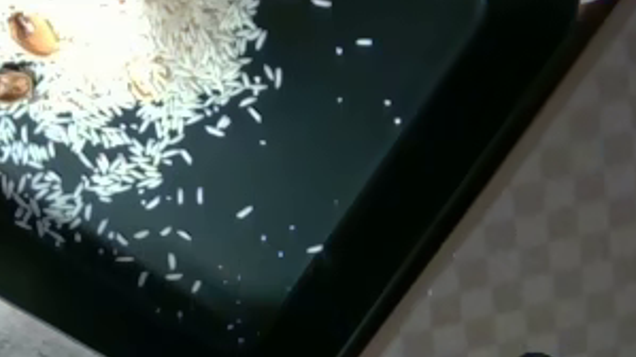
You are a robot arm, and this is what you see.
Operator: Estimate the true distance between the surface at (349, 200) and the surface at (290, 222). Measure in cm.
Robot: About 2.3 cm
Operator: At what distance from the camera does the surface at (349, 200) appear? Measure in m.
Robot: About 0.263 m
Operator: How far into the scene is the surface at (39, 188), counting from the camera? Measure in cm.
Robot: About 23.3 cm
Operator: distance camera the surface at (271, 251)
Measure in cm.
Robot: About 25.9 cm
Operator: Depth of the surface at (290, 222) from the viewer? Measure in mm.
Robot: About 259 mm
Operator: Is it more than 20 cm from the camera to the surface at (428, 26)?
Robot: Yes
